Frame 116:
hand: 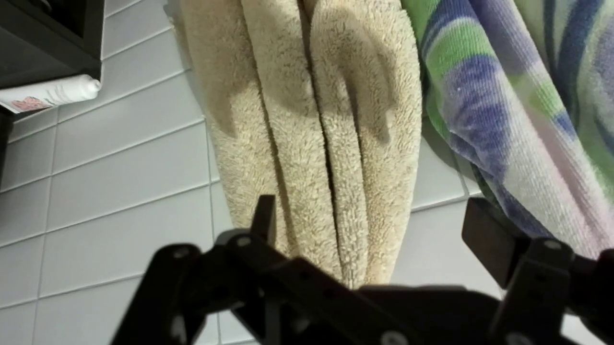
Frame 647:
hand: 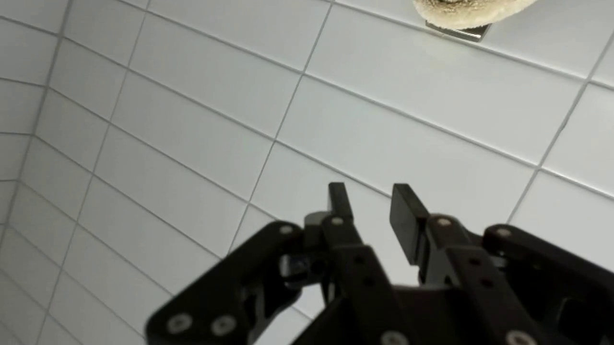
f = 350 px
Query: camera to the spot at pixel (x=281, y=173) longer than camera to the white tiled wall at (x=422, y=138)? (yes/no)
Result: yes
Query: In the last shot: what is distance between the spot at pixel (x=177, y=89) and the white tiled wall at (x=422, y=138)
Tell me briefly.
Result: About 28.5 cm.
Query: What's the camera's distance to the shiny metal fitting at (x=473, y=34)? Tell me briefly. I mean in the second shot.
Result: That's 29.2 cm.
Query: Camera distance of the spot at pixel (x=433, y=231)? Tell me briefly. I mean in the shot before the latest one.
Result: Maybe 26.9 cm.
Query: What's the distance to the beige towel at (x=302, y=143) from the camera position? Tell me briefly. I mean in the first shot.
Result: Close to 19.9 cm.
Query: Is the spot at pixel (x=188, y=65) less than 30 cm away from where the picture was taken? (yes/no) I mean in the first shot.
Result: no
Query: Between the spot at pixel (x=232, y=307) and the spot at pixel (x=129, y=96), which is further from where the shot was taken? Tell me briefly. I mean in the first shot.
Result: The spot at pixel (x=129, y=96) is the farther one.
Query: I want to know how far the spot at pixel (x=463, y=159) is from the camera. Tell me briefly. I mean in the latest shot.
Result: 30.5 cm or so.
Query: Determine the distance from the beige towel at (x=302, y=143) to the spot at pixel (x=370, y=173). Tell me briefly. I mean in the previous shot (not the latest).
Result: About 4.9 cm apart.
